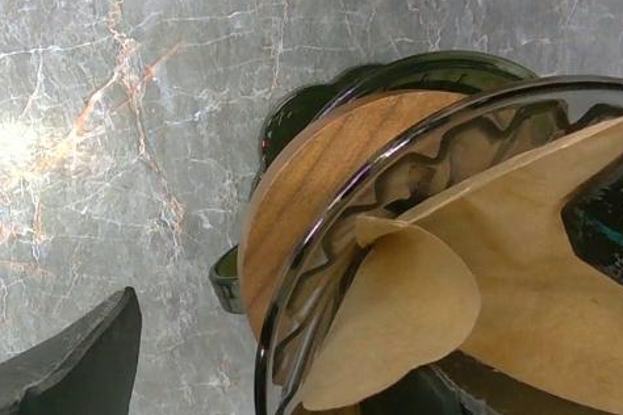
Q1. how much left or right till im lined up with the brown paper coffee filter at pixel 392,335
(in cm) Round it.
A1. 3 cm right.

